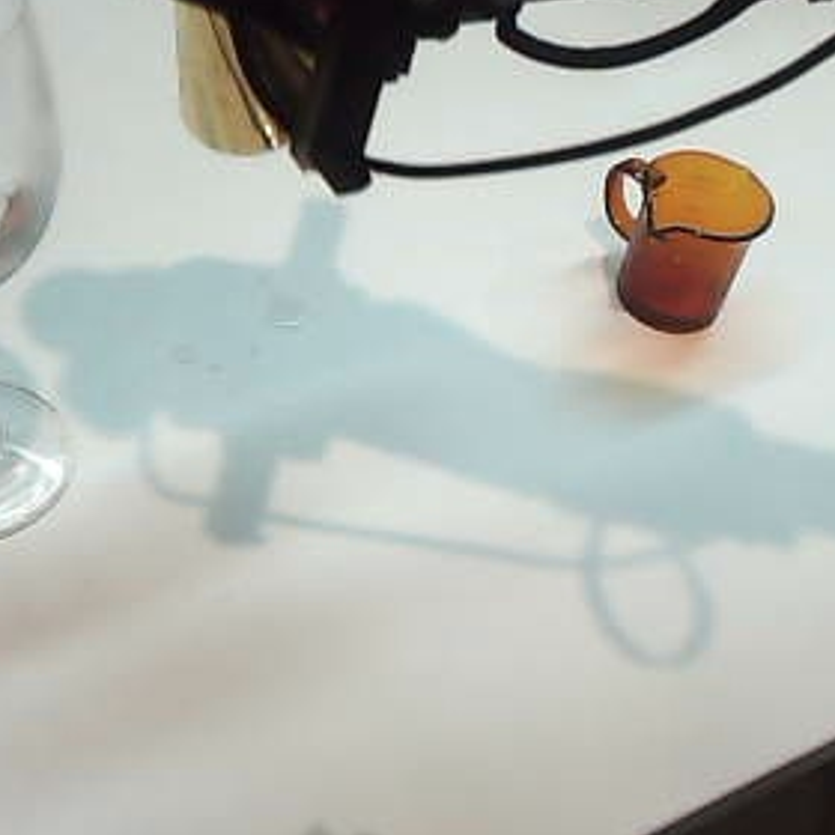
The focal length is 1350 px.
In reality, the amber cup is 61 mm wide.
